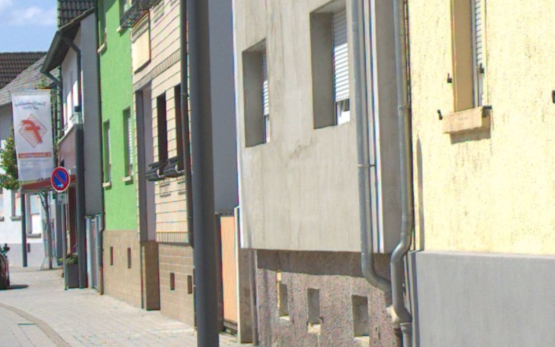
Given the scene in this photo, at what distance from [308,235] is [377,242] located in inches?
154

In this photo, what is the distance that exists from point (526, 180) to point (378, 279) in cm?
529

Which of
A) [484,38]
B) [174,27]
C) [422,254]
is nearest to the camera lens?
[484,38]

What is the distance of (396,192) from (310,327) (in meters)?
6.12

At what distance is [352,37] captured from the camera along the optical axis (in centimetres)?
2224

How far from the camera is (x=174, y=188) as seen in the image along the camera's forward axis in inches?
1687

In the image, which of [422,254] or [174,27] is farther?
[174,27]

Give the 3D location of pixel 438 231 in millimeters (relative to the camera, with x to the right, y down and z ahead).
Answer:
(1251, 448, 18578)

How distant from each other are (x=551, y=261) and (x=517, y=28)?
1689 mm

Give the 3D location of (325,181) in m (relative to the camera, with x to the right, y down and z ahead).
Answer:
(0.46, 0.07, 22.83)

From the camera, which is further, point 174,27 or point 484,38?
point 174,27

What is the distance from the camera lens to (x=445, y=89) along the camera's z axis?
18241 millimetres

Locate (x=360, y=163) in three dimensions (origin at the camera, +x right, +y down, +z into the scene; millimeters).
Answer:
(725, -83, 20783)

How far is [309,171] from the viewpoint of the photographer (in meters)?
23.7

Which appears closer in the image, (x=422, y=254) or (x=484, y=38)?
(x=484, y=38)

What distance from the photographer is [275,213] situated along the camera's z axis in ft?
87.0

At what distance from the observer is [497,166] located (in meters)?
16.5

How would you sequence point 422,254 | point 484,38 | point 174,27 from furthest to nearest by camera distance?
point 174,27 > point 422,254 > point 484,38

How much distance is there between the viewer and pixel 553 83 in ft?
49.0

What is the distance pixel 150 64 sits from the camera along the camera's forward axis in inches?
1758

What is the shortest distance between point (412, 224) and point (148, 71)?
2653 centimetres

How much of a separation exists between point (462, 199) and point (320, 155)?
5.31 meters

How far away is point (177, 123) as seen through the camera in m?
39.0
